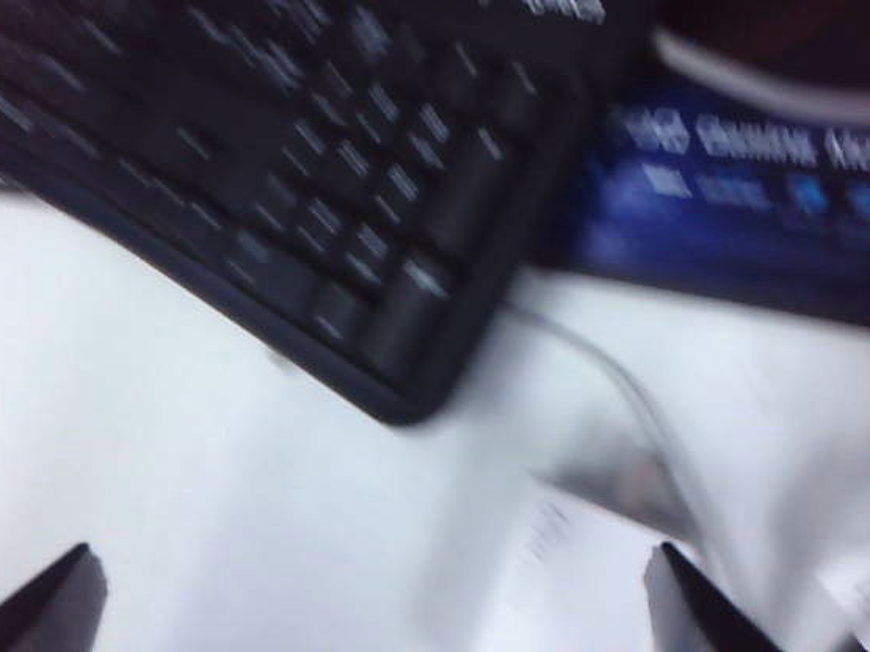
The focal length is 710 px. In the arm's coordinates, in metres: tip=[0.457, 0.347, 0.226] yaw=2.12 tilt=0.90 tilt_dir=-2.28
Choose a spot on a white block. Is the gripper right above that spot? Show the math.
White block: pixel (565, 566)
Going straight down, the gripper lands at: (542, 522)
Gap right in the image ≈ 0.006 m
Gap up in the image ≈ -0.009 m
Image right, in the arm's axes = (cos(yaw), sin(yaw)) = (cos(2.12), sin(2.12)) = (-0.522, 0.853)
Image up, in the arm's axes = (-sin(yaw), cos(yaw)) = (-0.853, -0.522)
Move = gap right × image right + gap up × image up = 0.006 × (-0.522, 0.853) + (-0.009) × (-0.853, -0.522) = (0.005, 0.010) m
Target = tip + move = (0.457, 0.347) + (0.005, 0.010) = (0.462, 0.357) m
Length of the move = √(0.005² + 0.010²) = 0.011 m
Lined up (within 0.02 m)? 0.011 < 0.02, so yes
